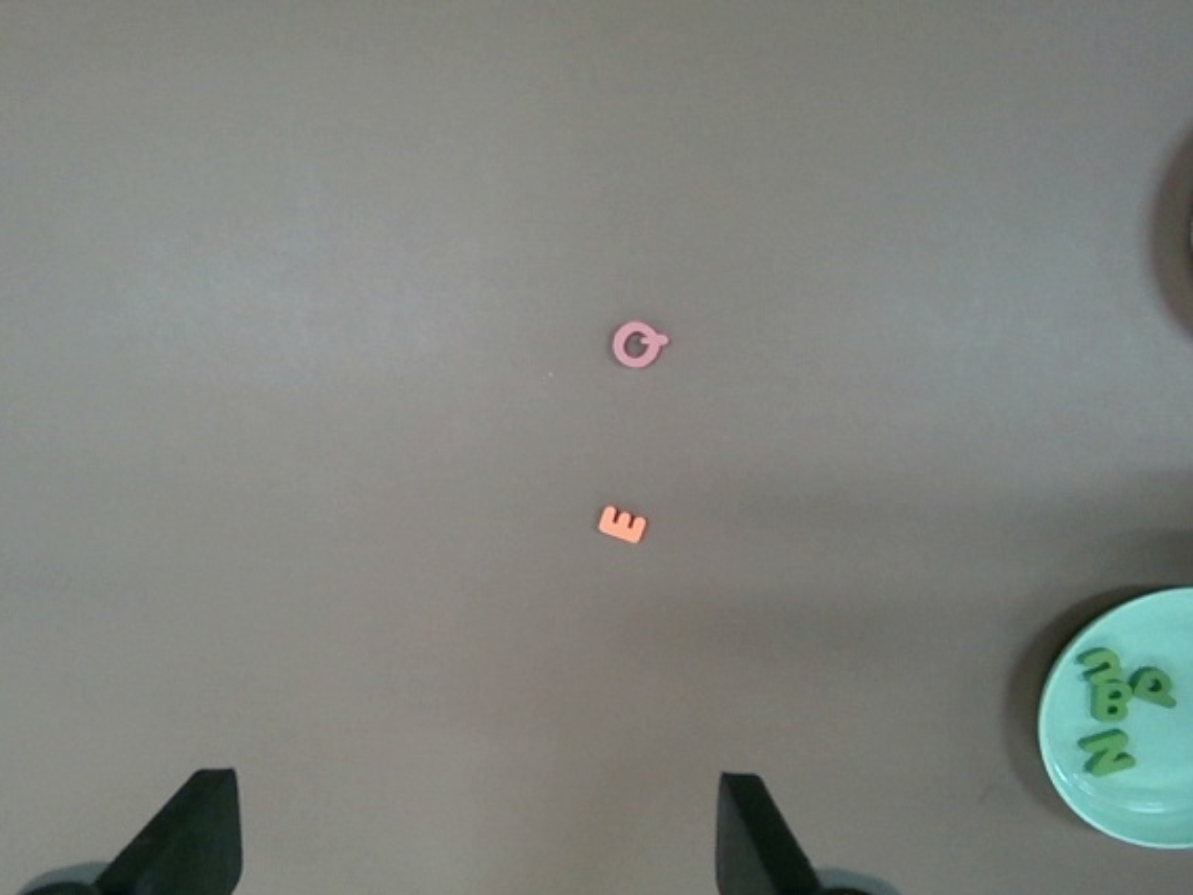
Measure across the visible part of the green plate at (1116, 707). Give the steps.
True size ≈ 17.1 cm
Edges: (1115, 608), (1115, 835)
Size in the image = 835 − 608 = 227 px
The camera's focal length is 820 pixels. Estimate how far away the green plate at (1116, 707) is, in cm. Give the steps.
Distance from the camera = focal length × true size / size in the image = 820 × 17.1 / 227 = 61.8 cm
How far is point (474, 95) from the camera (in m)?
0.574
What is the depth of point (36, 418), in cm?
63.0
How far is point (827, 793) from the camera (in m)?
0.637
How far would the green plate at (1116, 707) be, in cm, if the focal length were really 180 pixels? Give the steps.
Distance from the camera = focal length × true size / size in the image = 180 × 17.1 / 227 = 13.6 cm
